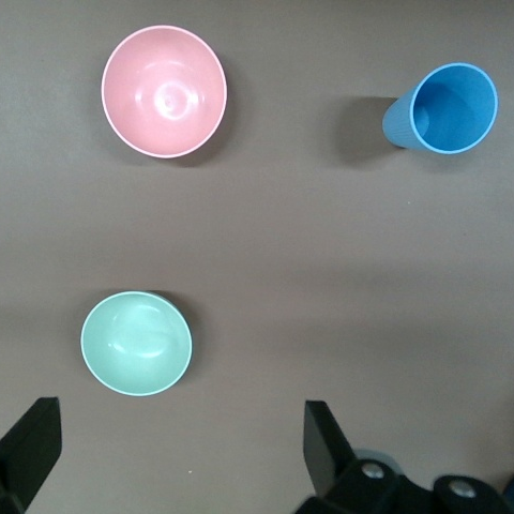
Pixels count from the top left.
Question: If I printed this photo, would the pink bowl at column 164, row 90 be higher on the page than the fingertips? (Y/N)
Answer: Y

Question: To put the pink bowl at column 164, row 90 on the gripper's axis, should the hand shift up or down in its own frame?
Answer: up

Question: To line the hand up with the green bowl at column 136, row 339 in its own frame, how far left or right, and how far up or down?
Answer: 9 cm to the left; 9 cm down

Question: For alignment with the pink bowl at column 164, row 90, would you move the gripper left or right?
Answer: left

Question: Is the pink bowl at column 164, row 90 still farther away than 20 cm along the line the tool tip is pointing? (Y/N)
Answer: Y

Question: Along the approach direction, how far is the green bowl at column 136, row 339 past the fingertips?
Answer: 38 cm

